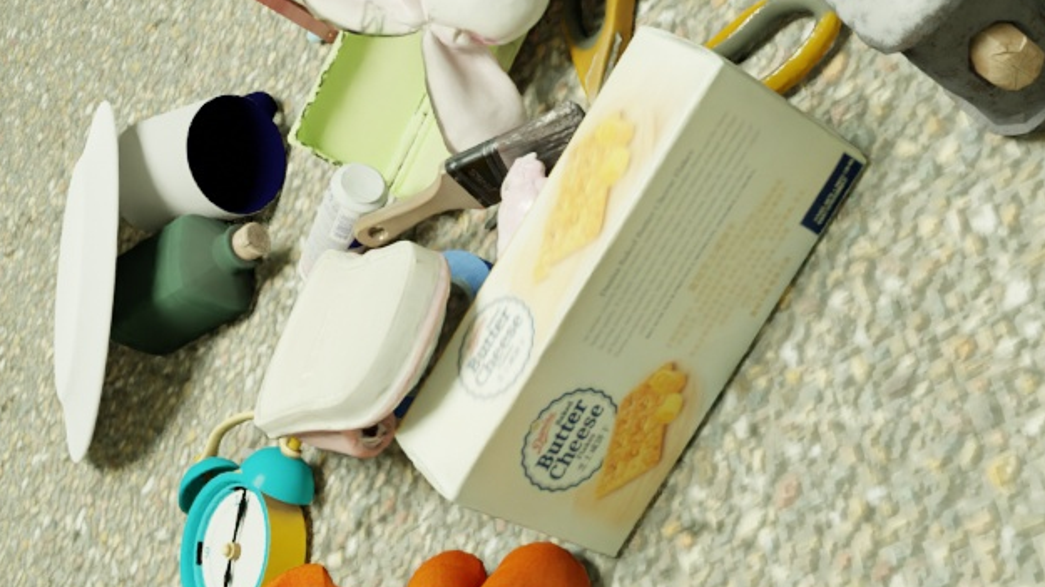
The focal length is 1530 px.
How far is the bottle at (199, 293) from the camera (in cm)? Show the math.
Edges: (114, 284), (256, 284)
Actual size across the view ≈ 9.0 cm
Size in the image = 256 - 114 = 142 px
Distance = focal length · actual size / size in the image = 1530 · 9.0 / 142 = 97.0 cm
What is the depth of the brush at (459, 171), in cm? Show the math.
Edges: (353, 226), (583, 117)
Actual size across the view ≈ 12.8 cm
Size in the image = √((583 - 353)² + (226 - 117)²) = 255 px
Distance = focal length · actual size / size in the image = 1530 · 12.8 / 255 = 76.8 cm
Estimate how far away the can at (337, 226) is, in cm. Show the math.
Edges: (361, 163), (305, 277)
Actual size across the view ≈ 7.1 cm
Size in the image = √((361 - 305)² + (277 - 163)²) = 127 px
Distance = focal length · actual size / size in the image = 1530 · 7.1 / 127 = 85.5 cm
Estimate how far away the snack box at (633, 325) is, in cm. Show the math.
Edges: (763, 84), (486, 516)
Actual size across the view ≈ 21.6 cm
Size in the image = √((763 - 486)² + (516 - 84)²) = 513 px
Distance = focal length · actual size / size in the image = 1530 · 21.6 / 513 = 64.4 cm
